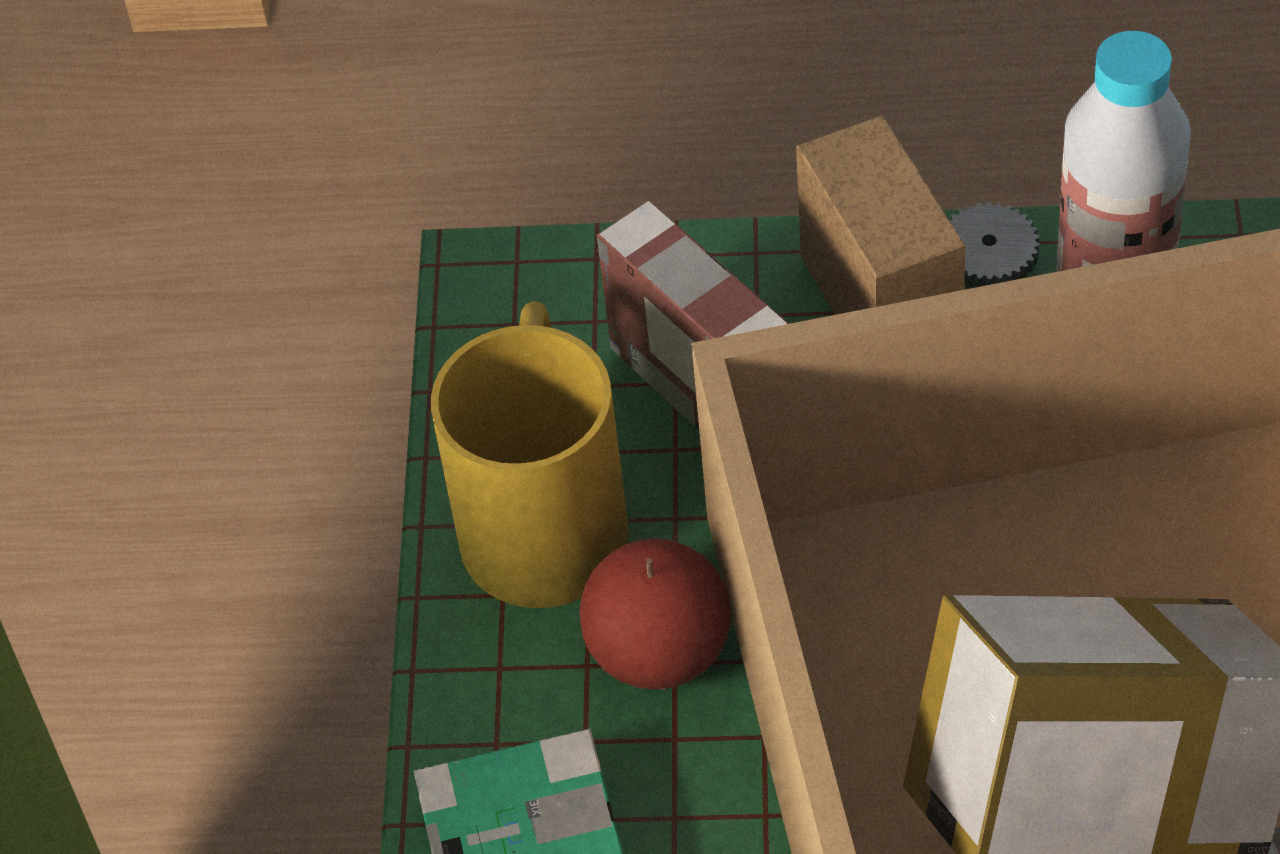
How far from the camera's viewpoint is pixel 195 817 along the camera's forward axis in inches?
82.54

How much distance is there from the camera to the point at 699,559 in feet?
4.066

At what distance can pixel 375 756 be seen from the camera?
2.115m

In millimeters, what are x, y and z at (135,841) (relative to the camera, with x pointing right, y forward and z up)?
(-339, 2089, -279)

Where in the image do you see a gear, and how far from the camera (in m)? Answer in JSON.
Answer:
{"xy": [996, 243], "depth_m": 1.376}

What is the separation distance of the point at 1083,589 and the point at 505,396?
25.0 cm

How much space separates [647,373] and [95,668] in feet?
3.057

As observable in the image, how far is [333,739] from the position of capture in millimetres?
2126

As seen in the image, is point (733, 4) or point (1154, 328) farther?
point (733, 4)

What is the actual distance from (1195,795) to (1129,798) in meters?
0.026

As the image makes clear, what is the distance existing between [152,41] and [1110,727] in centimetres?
161.1

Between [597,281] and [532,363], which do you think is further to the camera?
[597,281]

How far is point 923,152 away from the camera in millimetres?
2404

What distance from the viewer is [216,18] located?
8.272 ft

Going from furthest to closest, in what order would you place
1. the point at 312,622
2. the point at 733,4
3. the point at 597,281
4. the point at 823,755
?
the point at 733,4, the point at 312,622, the point at 597,281, the point at 823,755

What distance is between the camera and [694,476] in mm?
1322

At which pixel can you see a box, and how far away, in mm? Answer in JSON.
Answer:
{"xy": [872, 222], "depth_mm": 1300}

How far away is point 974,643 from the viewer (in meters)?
1.092

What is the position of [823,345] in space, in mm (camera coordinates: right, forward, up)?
(72, 1212, 32)
